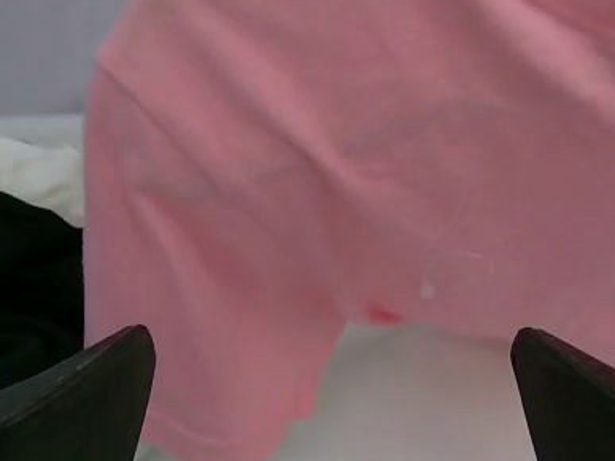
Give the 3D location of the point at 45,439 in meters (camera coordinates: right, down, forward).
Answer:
(-0.040, 0.032, 0.095)

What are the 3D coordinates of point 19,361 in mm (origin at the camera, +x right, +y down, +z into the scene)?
(-140, 64, 306)

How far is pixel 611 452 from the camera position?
94 mm

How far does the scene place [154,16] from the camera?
20.7 centimetres

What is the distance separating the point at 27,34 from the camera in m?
0.570

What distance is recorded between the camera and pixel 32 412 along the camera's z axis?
93 mm

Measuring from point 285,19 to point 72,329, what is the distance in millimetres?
213

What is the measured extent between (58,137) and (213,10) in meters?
0.318

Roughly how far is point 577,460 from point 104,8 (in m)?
0.601

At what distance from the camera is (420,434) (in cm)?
40.1

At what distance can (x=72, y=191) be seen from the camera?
43.3 cm

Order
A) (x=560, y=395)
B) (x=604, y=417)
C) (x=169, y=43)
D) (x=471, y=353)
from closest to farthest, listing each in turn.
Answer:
(x=604, y=417)
(x=560, y=395)
(x=169, y=43)
(x=471, y=353)

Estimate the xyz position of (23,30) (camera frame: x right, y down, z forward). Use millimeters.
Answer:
(-249, -174, 566)

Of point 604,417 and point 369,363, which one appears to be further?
point 369,363

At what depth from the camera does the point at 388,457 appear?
0.394 m

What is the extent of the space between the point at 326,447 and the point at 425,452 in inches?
2.56

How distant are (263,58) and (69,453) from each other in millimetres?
146

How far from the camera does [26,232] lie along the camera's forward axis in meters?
0.366

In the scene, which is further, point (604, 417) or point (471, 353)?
point (471, 353)

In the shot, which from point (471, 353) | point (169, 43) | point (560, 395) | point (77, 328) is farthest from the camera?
point (471, 353)

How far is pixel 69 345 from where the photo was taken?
318 mm

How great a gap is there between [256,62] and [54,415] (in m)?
0.144

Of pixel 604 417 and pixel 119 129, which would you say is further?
pixel 119 129
